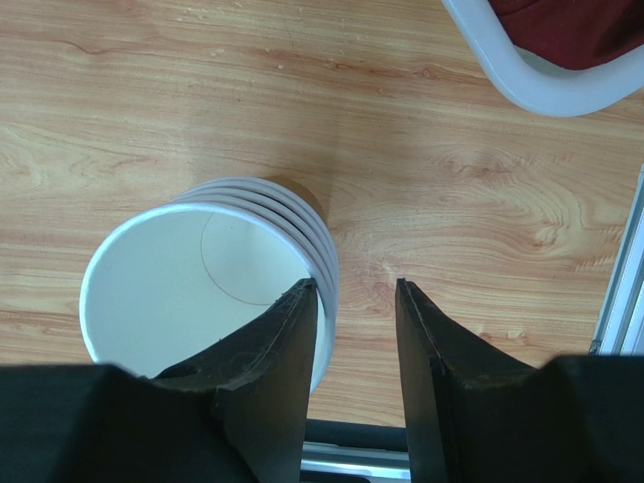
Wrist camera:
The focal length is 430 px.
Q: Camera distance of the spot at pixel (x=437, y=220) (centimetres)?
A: 28.3cm
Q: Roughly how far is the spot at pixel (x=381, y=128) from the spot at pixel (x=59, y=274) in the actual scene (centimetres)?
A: 24.4cm
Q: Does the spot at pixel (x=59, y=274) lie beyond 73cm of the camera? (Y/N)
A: N
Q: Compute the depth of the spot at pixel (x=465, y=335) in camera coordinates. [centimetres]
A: 9.1cm
